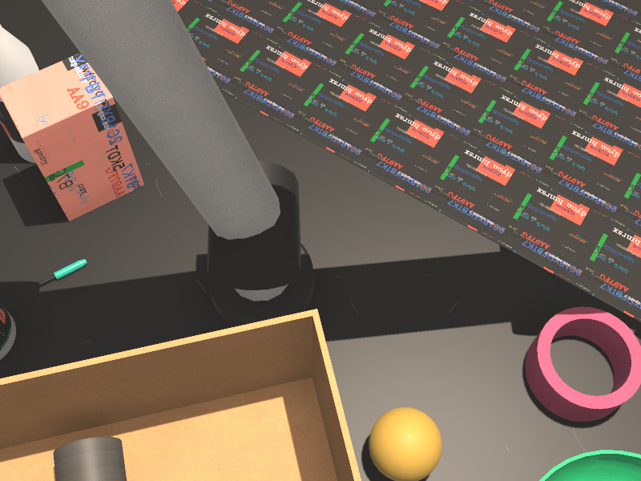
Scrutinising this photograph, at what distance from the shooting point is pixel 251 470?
29.80 inches

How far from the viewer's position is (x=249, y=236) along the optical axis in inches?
26.56

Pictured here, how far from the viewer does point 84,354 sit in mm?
808

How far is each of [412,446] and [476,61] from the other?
1390 mm

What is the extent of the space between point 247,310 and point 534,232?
3.508 feet

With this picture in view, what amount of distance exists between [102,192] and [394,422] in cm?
39.4

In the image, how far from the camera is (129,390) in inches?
27.68

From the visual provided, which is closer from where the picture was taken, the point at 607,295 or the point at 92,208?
the point at 92,208

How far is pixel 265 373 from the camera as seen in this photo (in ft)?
2.469

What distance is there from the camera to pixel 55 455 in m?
0.715

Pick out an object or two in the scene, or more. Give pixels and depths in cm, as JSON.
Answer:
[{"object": "ball", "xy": [405, 444], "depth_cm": 70.7}, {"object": "plug", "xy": [65, 271], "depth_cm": 84.0}]

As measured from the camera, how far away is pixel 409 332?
32.38 inches

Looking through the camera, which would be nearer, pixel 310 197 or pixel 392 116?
pixel 310 197

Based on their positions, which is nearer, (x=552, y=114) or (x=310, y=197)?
(x=310, y=197)

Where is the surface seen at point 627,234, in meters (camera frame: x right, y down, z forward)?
(0.653, -0.013, 1.722)

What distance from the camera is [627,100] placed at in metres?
1.878

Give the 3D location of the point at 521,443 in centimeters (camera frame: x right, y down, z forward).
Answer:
(19.2, 19.4, 77.4)

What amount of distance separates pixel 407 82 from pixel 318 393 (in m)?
1.262
